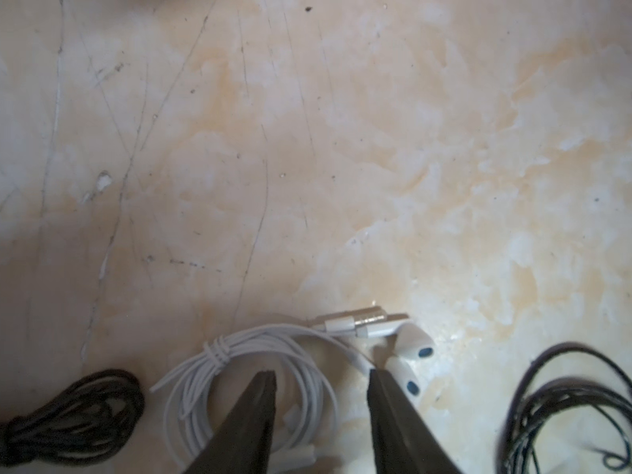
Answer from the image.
[INFO] the earbuds at [414, 349] → the spot at [142, 220] length (centimeters): 12
[INFO] the earbuds at [414, 349] distance to camera (centimeters): 11
[INFO] Euclidean distance the spot at [219, 172] to the spot at [100, 382] (centimeters): 9
[INFO] measured distance the spot at [444, 209] to the spot at [98, 399] (centimeters): 15
[INFO] line length the spot at [441, 131] to the spot at [234, 18] (centimeters): 11
[INFO] the spot at [444, 209] range from camera (centimeters): 12
[INFO] the spot at [98, 399] depth from viewpoint (centimeters): 10
